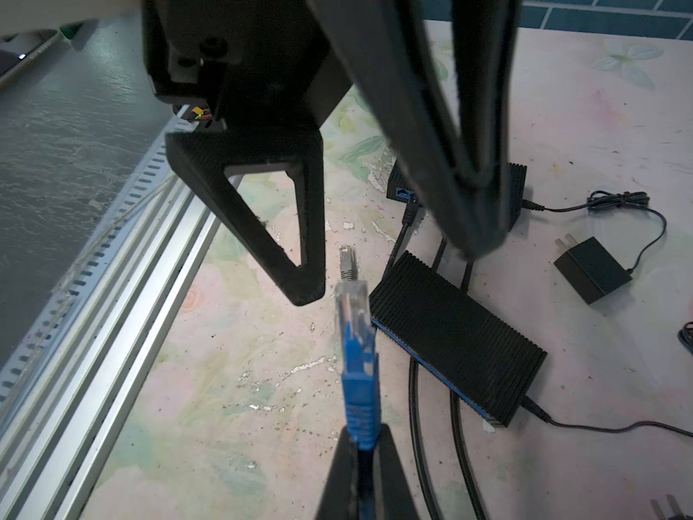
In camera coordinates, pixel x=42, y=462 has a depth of 0.25m.
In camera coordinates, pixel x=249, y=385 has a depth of 0.26m.
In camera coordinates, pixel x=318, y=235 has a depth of 0.13m.
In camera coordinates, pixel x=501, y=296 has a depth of 0.28m.
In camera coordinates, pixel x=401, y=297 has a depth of 0.25m.
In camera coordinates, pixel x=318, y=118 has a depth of 0.14m.
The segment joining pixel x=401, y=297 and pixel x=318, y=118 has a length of 0.16m.
